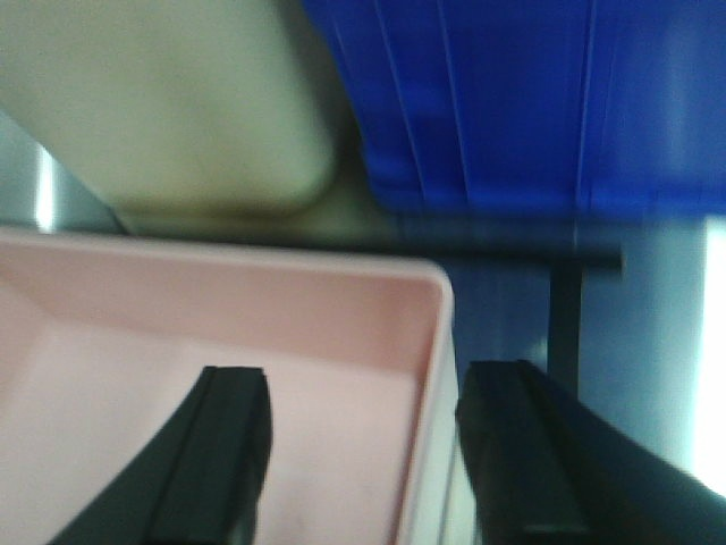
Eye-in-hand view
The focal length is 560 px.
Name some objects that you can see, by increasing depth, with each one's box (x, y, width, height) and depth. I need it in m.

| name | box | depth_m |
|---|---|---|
| blue plastic crate | [305, 0, 421, 216] | 0.298 |
| black metal bar | [548, 263, 36, 134] | 0.328 |
| black metal bar | [213, 237, 410, 34] | 0.328 |
| beige plastic bin | [0, 0, 349, 217] | 0.334 |
| beige plastic bin | [0, 229, 457, 316] | 0.382 |

